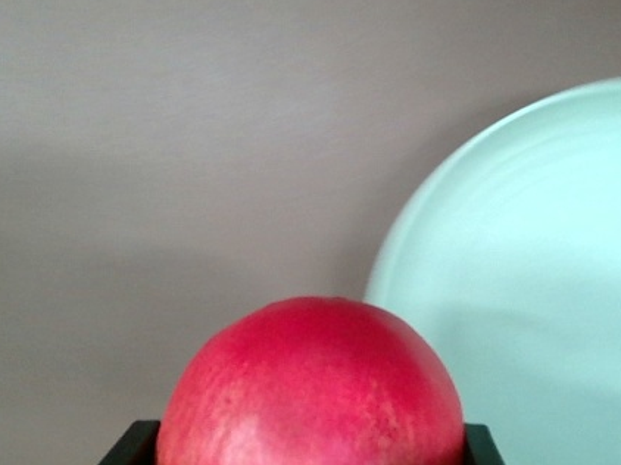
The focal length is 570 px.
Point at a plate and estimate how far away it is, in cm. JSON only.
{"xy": [605, 267], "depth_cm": 26.2}
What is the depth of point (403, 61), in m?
0.269
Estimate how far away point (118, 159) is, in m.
0.289
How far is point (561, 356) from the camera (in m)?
0.266
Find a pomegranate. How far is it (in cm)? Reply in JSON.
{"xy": [311, 443], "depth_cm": 12.1}
